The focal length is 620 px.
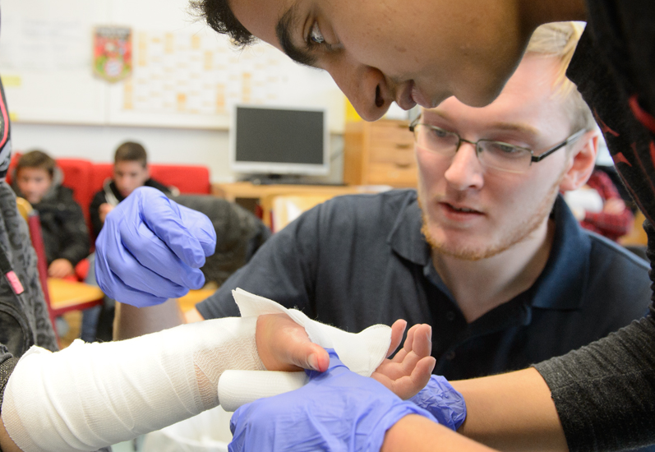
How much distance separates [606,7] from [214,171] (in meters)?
4.48

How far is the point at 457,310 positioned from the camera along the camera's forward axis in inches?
45.4

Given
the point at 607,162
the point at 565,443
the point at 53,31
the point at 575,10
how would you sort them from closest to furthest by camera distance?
the point at 575,10 < the point at 565,443 < the point at 607,162 < the point at 53,31

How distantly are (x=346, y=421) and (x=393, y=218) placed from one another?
761 mm

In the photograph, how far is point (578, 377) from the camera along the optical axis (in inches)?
33.8

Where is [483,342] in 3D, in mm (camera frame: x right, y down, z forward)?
(280, 210, 1137)

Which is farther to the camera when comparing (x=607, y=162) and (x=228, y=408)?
(x=607, y=162)

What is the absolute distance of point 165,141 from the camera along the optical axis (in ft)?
15.2

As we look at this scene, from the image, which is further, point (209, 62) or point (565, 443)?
point (209, 62)

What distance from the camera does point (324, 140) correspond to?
15.3ft

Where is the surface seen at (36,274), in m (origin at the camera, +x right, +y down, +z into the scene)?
(-0.51, 0.09, 1.07)

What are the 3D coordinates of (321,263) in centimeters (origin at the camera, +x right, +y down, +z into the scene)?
(-1, 8, 126)

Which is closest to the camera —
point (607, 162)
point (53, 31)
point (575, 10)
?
point (575, 10)

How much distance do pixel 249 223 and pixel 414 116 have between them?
1842mm

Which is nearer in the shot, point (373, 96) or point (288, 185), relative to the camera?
point (373, 96)

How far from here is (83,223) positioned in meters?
3.68

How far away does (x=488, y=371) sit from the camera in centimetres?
113

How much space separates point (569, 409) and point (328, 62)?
1.81 feet

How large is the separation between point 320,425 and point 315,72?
443cm

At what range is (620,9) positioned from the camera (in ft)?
1.33

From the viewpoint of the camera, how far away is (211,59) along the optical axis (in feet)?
15.2

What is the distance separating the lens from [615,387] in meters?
0.83

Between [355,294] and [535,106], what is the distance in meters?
0.47
